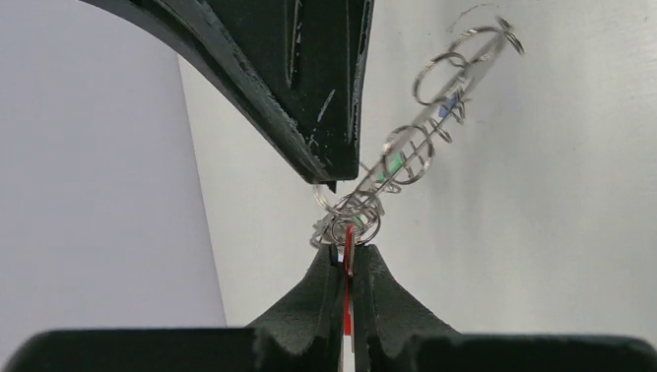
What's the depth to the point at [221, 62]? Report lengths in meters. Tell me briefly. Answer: Measured from the camera, the point at [221, 62] is 0.133 meters away.
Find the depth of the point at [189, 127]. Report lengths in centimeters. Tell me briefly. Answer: From the lens, the point at [189, 127] is about 68.6 centimeters away.
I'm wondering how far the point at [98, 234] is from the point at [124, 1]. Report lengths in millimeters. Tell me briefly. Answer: The distance of the point at [124, 1] from the point at [98, 234] is about 530 millimeters.
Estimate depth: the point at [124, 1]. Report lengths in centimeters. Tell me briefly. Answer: Along the camera's viewing axis, the point at [124, 1] is 12.8 centimeters out.
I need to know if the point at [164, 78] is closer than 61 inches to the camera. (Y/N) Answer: Y
